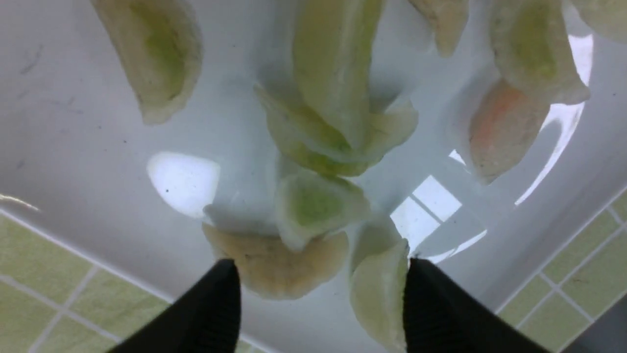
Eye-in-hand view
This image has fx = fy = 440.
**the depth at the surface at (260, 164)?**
The camera is separated from the surface at (260, 164) by 16.1 cm.

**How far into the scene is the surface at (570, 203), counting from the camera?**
The camera is separated from the surface at (570, 203) by 21.3 cm.

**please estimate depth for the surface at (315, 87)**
In this image, the depth of the surface at (315, 87) is roughly 14.1 cm.

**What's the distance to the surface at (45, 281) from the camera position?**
The surface at (45, 281) is at a depth of 17.0 cm.

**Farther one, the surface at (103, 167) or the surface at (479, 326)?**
In this photo, of the surface at (103, 167) and the surface at (479, 326), the more distant one is the surface at (103, 167).

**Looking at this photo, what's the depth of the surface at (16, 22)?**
The estimated depth of the surface at (16, 22) from the camera is 12.4 cm.

